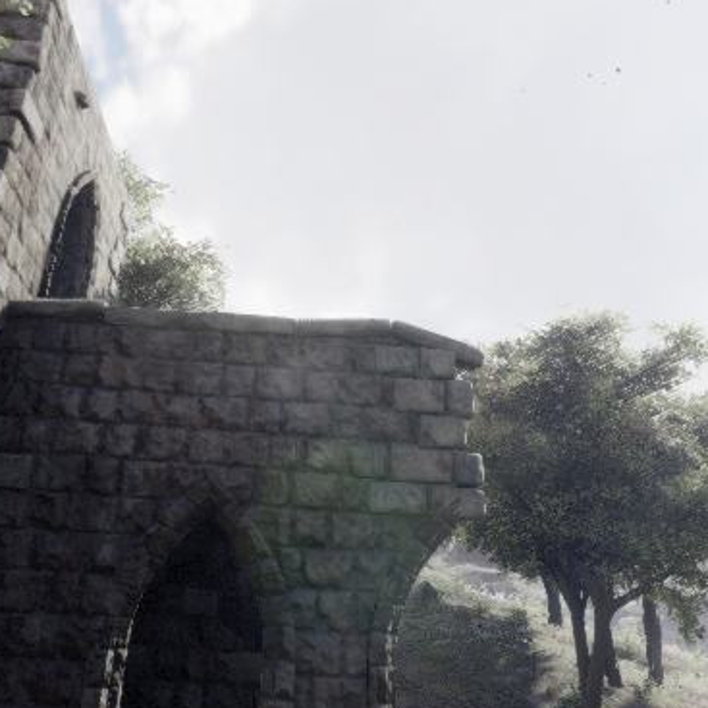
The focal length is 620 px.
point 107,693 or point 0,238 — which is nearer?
point 107,693

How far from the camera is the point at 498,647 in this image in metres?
22.3

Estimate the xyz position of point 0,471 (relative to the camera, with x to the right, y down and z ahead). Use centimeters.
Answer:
(-407, 134, 678)

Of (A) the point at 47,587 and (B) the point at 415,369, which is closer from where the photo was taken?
(A) the point at 47,587

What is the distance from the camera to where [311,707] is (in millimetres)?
6666

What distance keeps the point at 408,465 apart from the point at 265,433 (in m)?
1.74

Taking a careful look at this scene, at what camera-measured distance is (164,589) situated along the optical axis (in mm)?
9389

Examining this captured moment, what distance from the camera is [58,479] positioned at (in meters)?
6.91

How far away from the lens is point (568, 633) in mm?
26064

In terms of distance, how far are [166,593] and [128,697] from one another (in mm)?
1404

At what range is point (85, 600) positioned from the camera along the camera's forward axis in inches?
259

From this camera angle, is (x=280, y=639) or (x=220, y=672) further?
(x=220, y=672)

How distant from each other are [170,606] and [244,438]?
3650 millimetres

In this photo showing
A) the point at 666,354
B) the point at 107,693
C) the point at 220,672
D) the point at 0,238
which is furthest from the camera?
the point at 666,354

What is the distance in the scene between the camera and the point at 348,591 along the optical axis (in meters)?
7.07

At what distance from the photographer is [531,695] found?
61.8 feet

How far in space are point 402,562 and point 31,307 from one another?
5455 mm

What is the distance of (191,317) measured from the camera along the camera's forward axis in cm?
776

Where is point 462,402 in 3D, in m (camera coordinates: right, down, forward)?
(1.29, 0.56, 7.97)

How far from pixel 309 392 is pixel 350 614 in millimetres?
2498

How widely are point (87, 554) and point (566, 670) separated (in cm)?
1836

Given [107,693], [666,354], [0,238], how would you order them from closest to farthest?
[107,693] < [0,238] < [666,354]

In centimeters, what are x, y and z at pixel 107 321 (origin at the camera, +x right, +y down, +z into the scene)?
(-318, -43, 756)
